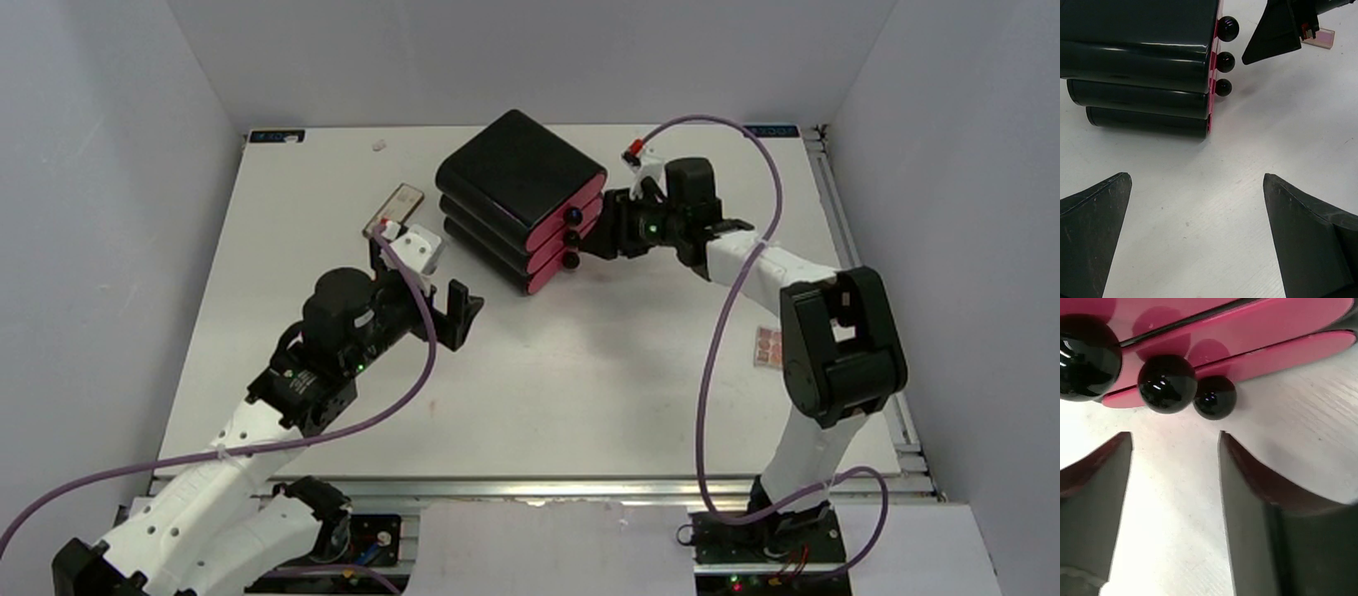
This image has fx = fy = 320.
Q1. What distance along the pointing axis separates the jaws from the knobs @ x=1166, y=383?
A1. 0.021 m.

Q2. How much lateral travel brings the tool tip in line with the knobs @ x=1166, y=383?
A2. Estimate: 0.004 m left.

